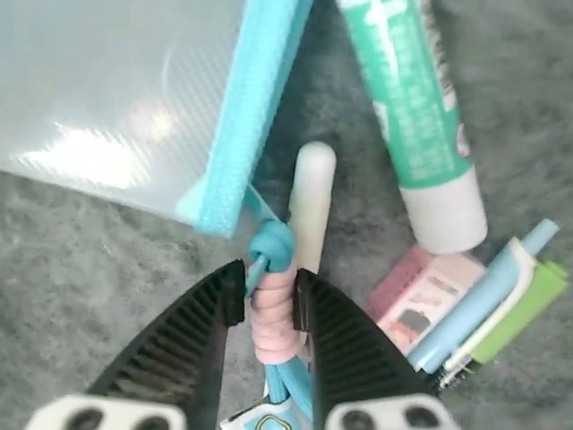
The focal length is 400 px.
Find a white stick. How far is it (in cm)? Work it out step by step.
Pixel: (312, 198)
Opposite edges: (299, 267), (320, 141)
Size in pixels = sqrt((320 - 299)**2 + (267 - 141)**2) = 128 px
True size ~ 3.7 cm
Distance = focal length * true size / size in pixels = 400 * 3.7 / 128 = 11.6 cm
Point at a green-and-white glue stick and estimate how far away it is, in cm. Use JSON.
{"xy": [416, 117], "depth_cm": 10.1}
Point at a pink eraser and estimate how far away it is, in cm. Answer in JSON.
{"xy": [421, 300], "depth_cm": 12.3}
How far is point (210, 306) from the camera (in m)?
0.106
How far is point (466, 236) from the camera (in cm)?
11.3
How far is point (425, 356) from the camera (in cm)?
13.4
